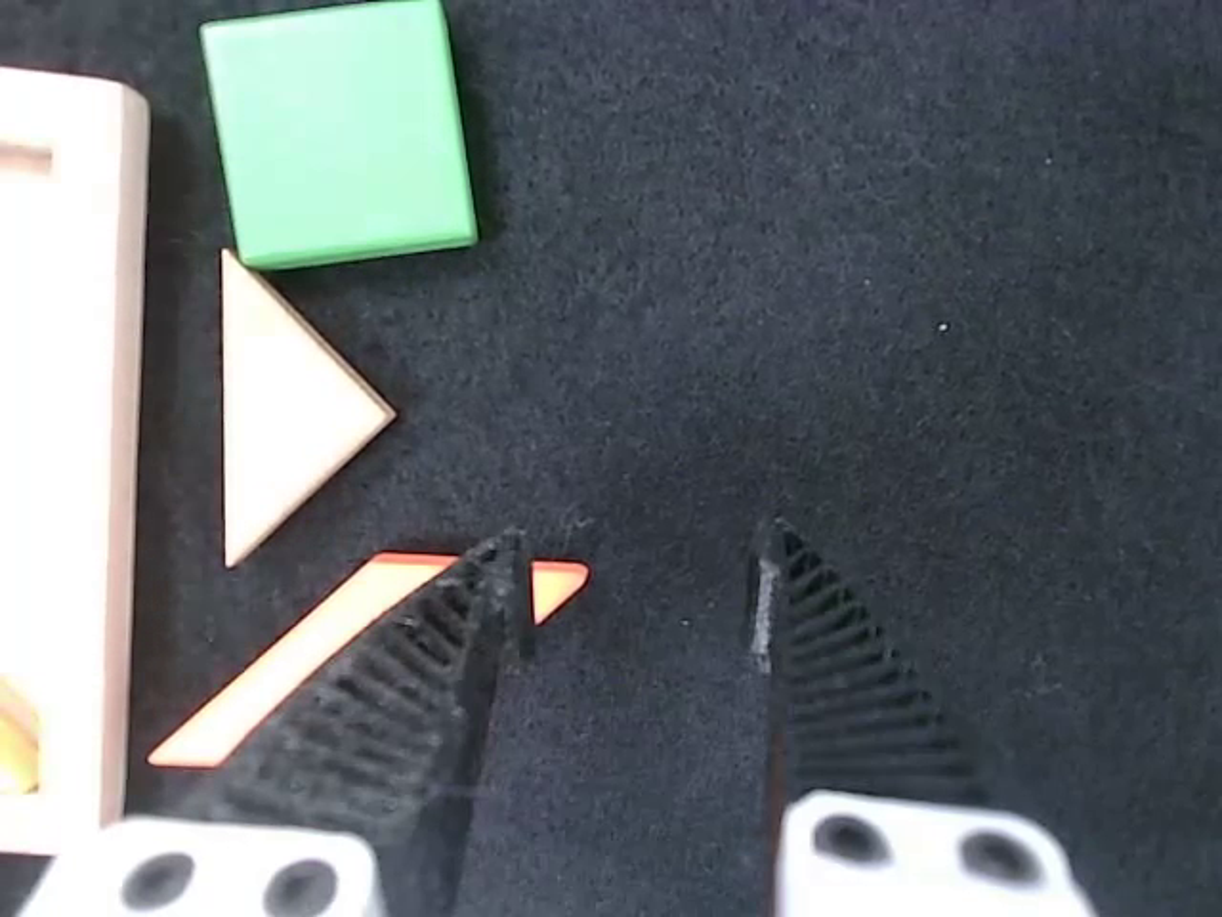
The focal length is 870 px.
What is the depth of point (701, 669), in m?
0.152
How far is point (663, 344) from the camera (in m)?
0.146
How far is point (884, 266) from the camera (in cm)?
14.7
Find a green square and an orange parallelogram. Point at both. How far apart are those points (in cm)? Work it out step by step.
Green square: at (337, 96), depth ≈ 13.1 cm
Orange parallelogram: at (205, 740), depth ≈ 14.0 cm
Difference across the image ≈ 10.3 cm
Depth difference = 14.0 - 13.1 = 0.9 cm
Straight-line distance = √(difference across the image² + depth difference²) = √(10.3² + 0.9²) = 10.3 cm
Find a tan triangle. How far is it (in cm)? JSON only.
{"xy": [302, 411], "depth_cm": 13.6}
